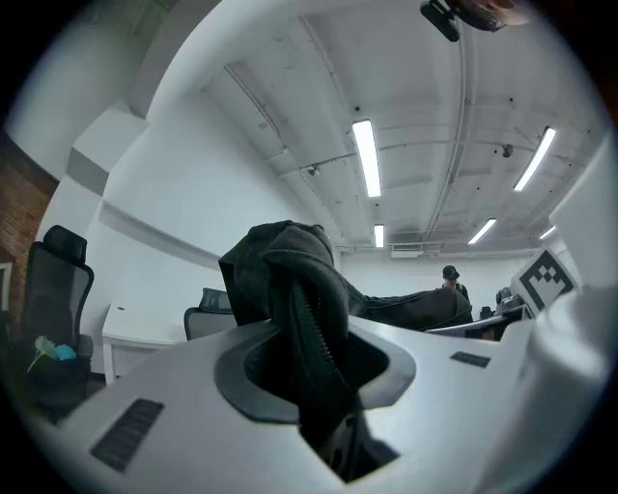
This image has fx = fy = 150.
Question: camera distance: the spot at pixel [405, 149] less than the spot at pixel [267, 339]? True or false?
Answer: False.

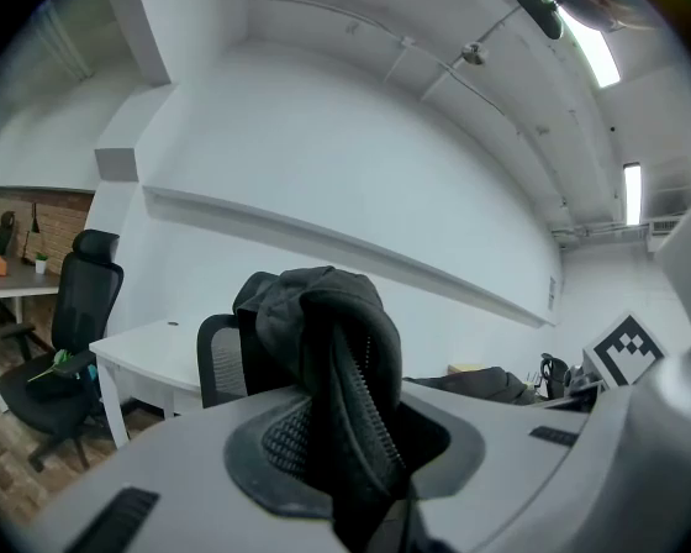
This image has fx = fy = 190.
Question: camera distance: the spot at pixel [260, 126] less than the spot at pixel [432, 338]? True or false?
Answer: True.

